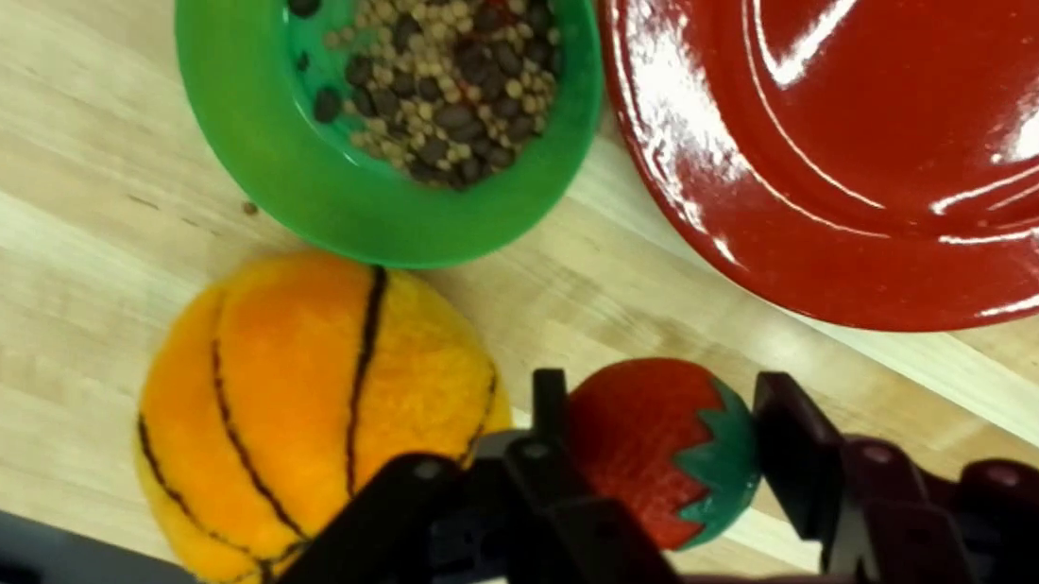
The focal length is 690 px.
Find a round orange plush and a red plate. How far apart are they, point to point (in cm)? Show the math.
Round orange plush: pixel (323, 371), depth ≈ 21.3 cm
Red plate: pixel (885, 145), depth ≈ 25.3 cm
Difference across the image ≈ 20.9 cm
Depth difference = 25.3 - 21.3 = 4.0 cm
Total distance = √(difference across the image² + depth difference²) = √(20.9² + 4.0²) = 21.3 cm
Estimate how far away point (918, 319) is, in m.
0.272
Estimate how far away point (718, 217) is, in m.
0.250
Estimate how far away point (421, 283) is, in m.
0.252
